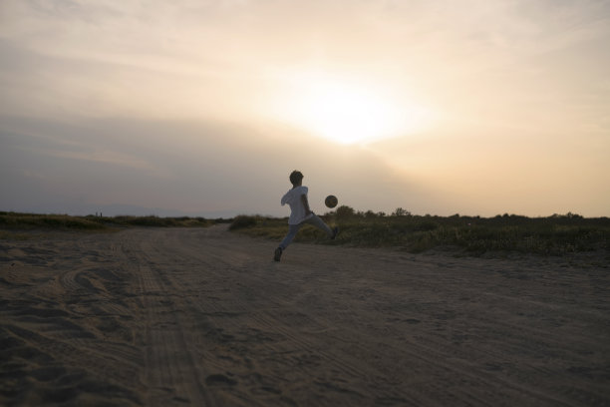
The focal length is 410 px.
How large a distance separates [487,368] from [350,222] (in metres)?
16.2

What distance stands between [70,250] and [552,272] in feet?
33.6

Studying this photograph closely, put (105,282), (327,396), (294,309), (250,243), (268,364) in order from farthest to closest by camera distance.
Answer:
(250,243) → (105,282) → (294,309) → (268,364) → (327,396)

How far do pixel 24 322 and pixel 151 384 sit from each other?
189 cm

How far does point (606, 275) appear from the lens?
21.1 ft

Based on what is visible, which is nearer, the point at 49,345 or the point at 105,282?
the point at 49,345

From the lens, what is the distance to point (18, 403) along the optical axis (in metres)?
2.12

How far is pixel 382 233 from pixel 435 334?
11119 mm

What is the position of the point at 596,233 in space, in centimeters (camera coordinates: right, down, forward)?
(643, 67, 914)

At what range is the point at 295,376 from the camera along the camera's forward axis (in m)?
2.57

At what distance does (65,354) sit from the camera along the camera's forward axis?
9.32ft

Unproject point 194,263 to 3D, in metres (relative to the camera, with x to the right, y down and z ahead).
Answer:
(-2.23, 1.22, 8.41)

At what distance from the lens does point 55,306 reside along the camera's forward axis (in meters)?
4.18

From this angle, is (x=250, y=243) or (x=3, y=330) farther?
(x=250, y=243)

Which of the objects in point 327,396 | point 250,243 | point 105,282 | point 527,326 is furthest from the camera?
point 250,243

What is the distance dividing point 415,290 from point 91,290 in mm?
4128

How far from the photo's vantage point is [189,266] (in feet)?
25.9

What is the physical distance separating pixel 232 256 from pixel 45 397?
25.8 feet

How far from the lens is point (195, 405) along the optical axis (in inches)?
86.1

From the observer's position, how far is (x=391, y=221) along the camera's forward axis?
16.9 meters

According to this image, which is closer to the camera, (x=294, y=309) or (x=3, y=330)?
(x=3, y=330)

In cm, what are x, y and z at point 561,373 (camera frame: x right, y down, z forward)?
(161, 107, 260)

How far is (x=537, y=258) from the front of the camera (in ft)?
27.4
